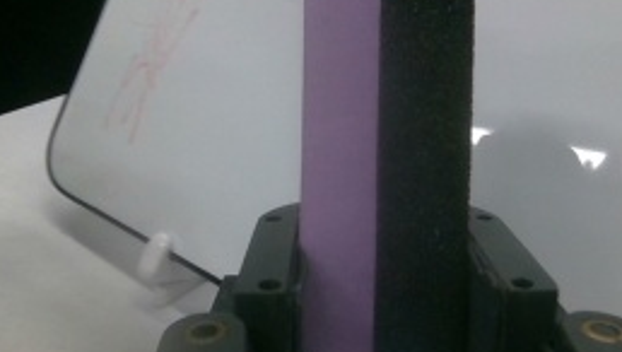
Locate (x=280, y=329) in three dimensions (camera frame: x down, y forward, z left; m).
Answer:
(0.019, 0.065, 0.004)

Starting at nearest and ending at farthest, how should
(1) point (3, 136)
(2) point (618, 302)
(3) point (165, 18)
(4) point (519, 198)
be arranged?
(2) point (618, 302), (4) point (519, 198), (3) point (165, 18), (1) point (3, 136)

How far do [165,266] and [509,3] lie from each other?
0.178 metres

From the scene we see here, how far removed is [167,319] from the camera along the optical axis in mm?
241

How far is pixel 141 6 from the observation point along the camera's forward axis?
30.3cm

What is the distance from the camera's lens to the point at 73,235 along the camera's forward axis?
306mm

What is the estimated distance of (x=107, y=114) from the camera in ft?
0.964

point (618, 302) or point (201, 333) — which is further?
point (618, 302)

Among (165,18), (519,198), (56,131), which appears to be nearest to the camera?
(519,198)

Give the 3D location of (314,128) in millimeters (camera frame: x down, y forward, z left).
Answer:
(-7, 75, -1)

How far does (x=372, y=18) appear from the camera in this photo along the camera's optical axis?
0.242 feet

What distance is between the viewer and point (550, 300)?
0.207 ft

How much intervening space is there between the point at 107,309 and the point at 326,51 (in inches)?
8.50

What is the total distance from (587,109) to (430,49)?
0.111 metres

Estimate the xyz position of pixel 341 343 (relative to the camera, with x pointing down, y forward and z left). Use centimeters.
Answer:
(2.4, 7.4, -0.4)

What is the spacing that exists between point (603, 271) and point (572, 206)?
21 millimetres

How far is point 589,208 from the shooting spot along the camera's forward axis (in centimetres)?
15.1

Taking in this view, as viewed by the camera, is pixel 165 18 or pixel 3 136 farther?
pixel 3 136

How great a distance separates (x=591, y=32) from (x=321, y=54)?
0.129m

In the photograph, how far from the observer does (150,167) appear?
0.262 metres

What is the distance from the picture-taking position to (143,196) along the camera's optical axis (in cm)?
26.0

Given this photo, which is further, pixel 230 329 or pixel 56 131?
pixel 56 131

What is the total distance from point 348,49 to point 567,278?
0.372 ft
